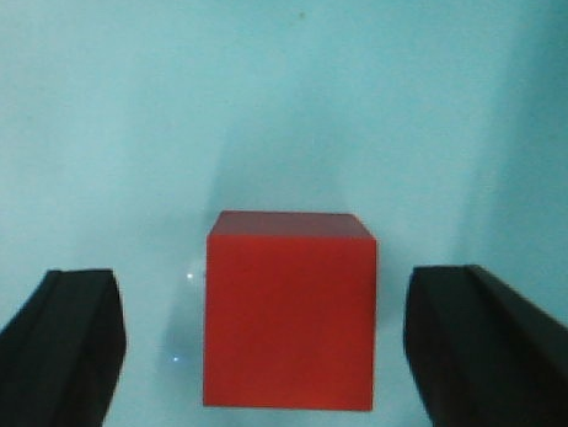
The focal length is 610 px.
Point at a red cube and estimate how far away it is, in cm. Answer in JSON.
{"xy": [290, 319], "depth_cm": 12.8}
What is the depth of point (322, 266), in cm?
12.9
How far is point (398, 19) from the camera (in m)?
0.164
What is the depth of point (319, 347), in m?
0.128
